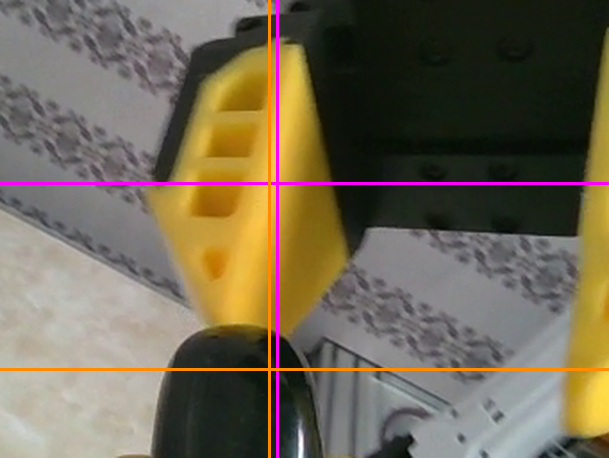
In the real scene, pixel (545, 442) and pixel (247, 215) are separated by 409 millimeters, point to point.
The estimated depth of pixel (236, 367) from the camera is 82 millimeters.
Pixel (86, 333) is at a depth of 647 millimeters.
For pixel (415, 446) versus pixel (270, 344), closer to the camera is pixel (270, 344).
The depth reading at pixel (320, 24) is 152 millimeters.
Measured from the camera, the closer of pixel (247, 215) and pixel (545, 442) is pixel (247, 215).
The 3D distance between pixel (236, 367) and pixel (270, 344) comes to 7 millimeters.
